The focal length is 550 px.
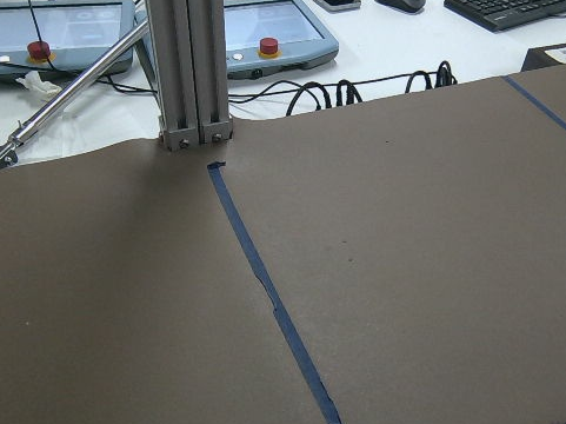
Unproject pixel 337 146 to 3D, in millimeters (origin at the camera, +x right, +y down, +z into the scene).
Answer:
(56, -68, 565)

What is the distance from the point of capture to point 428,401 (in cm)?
36.1

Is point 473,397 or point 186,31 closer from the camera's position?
point 473,397

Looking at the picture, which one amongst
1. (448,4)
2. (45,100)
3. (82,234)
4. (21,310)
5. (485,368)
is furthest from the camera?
(448,4)

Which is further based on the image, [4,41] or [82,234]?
[4,41]

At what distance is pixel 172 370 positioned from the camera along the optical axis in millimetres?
376

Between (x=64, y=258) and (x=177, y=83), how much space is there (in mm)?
179

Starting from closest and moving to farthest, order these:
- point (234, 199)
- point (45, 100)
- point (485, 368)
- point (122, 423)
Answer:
point (122, 423), point (485, 368), point (234, 199), point (45, 100)

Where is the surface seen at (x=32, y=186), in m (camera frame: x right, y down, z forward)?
(-0.224, -0.023, 0.507)

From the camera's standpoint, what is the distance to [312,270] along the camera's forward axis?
1.455ft

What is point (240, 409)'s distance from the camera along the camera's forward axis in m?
0.356

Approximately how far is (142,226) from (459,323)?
0.271 m

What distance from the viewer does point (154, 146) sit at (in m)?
0.550

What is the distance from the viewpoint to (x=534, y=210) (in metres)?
0.502

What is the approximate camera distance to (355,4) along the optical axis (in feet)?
3.470

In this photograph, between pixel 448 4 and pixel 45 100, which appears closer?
pixel 45 100

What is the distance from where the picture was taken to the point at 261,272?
17.34 inches

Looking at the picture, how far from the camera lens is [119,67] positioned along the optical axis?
2.752 ft

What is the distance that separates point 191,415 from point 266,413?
48 millimetres

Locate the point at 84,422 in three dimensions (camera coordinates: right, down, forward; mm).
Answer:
(-124, 131, 349)

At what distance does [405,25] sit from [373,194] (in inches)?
24.49

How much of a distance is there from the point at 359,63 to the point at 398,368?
636 mm

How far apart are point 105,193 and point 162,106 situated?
0.309 feet
